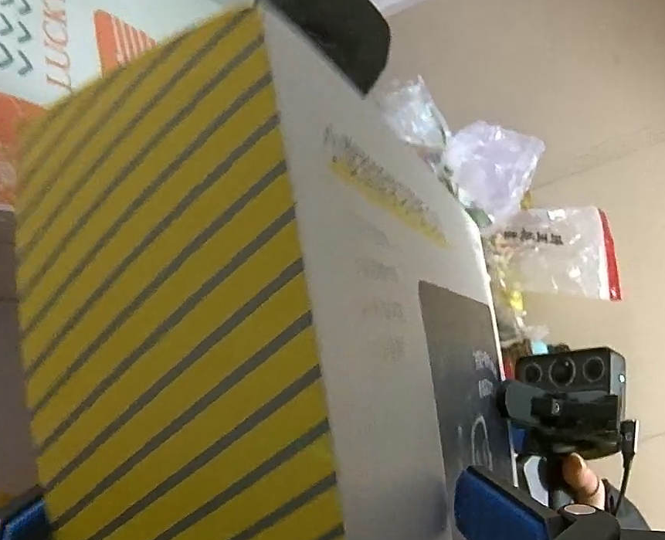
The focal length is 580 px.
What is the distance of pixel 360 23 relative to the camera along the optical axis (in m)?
1.01

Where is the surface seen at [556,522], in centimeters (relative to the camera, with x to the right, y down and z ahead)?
(4.3, 4.5, 9.4)

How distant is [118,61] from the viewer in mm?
362

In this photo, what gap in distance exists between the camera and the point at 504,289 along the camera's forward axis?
39.37 inches

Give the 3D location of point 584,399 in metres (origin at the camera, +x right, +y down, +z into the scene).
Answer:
(0.171, 0.081, 0.355)

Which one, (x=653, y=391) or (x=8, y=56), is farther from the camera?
(x=653, y=391)

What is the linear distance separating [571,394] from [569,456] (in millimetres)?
49

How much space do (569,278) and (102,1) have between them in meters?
0.85

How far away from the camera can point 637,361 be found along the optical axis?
100.6 centimetres

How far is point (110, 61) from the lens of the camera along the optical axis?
35.5cm

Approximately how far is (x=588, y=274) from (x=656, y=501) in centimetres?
47.8

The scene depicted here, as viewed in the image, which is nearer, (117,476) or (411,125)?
(117,476)

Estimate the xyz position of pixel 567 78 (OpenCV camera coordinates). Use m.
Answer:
(0.508, -0.421, 1.128)

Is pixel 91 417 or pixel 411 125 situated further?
pixel 411 125

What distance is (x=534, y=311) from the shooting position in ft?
3.61

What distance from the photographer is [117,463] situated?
100mm

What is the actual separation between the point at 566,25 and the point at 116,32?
109.4 centimetres

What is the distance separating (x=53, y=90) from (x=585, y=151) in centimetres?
106.2

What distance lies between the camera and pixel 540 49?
1.16 metres

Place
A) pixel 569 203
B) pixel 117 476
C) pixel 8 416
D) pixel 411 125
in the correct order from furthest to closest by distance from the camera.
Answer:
pixel 569 203, pixel 411 125, pixel 8 416, pixel 117 476

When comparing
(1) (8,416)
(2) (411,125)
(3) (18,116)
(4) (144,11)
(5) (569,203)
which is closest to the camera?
(1) (8,416)

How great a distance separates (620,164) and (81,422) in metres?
1.18

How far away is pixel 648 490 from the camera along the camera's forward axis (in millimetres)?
956
